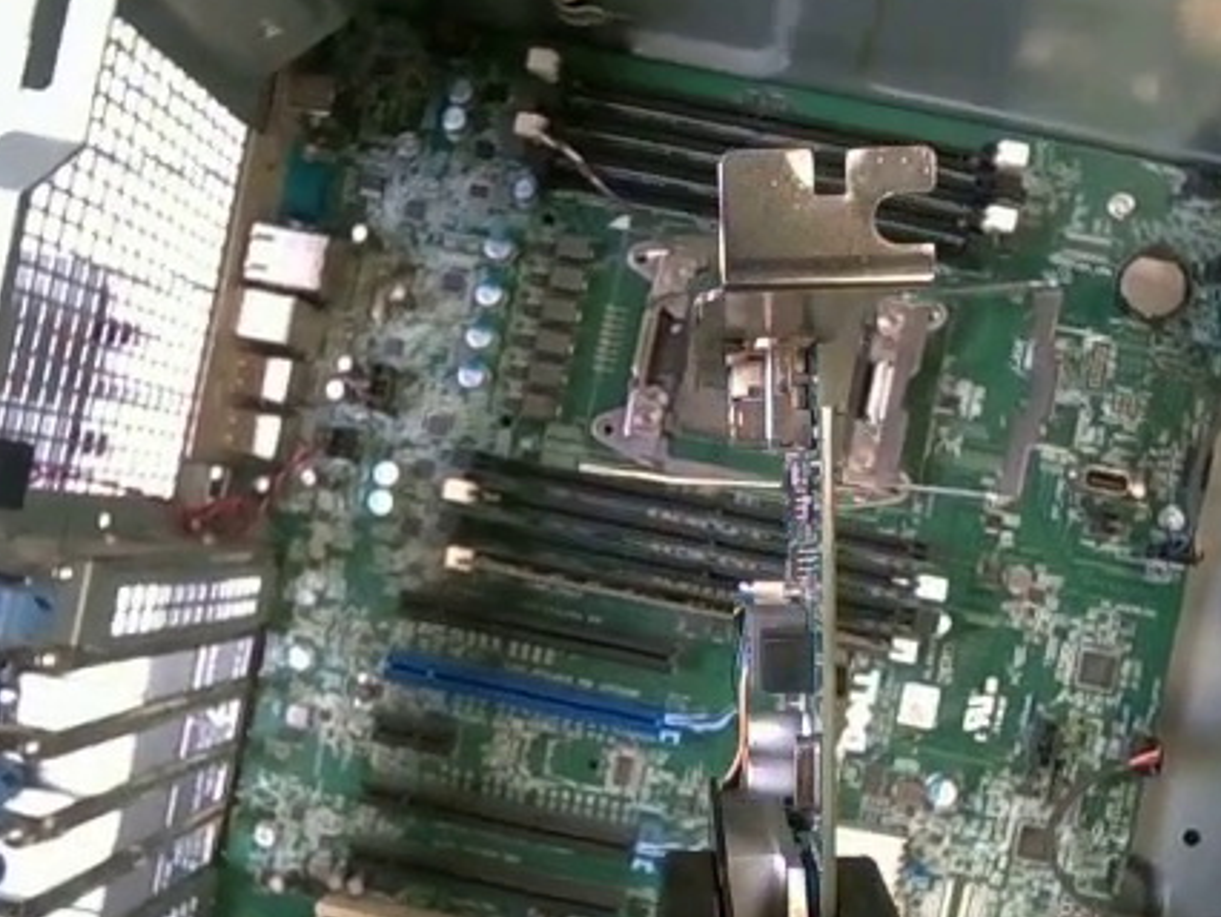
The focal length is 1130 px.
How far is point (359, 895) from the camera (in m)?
0.360
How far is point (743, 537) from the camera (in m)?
0.355
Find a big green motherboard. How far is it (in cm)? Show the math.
Pixel: (494, 723)
Edge pixels: (279, 500), (1176, 611)
Span in the image = sqrt((1176 - 279)**2 + (611 - 500)**2) = 904 px
Real span ~ 28.7 cm
Depth = focal length * real span / span in the image = 1130 * 28.7 / 904 = 35.9 cm
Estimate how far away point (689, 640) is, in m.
0.357
